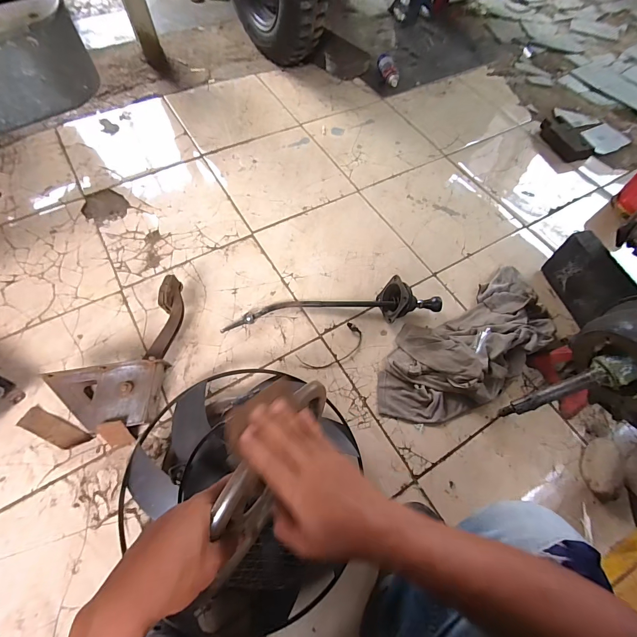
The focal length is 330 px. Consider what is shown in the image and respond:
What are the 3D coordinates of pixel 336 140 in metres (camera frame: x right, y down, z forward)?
(0.063, -0.640, 1.204)

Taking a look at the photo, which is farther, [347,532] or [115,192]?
[115,192]

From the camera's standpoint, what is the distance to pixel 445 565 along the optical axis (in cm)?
27.3

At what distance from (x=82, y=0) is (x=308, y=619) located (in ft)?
7.758

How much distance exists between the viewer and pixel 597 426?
803 mm

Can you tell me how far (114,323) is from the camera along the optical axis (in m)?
0.869

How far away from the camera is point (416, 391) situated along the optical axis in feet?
2.681

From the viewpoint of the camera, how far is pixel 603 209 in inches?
45.45

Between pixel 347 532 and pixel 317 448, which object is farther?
pixel 317 448

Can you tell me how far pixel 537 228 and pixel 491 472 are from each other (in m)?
0.787

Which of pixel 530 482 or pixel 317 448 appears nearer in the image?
pixel 317 448

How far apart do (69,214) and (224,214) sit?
1.514ft

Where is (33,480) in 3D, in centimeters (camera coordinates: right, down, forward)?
(-58.6, 33.3, 68.7)

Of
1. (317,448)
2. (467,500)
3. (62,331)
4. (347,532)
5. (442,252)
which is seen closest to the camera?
(347,532)

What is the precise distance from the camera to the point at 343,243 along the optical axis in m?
1.021

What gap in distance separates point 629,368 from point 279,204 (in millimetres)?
931

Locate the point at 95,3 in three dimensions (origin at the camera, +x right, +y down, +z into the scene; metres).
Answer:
(-0.981, -1.384, 1.467)

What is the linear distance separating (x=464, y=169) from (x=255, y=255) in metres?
0.814

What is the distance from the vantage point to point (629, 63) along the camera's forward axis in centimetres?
143.3

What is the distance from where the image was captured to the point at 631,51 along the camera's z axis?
1.481 meters

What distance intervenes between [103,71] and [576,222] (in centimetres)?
180.2

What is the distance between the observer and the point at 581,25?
156.4 cm

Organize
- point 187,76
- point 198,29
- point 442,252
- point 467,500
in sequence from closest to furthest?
point 467,500 < point 442,252 < point 187,76 < point 198,29
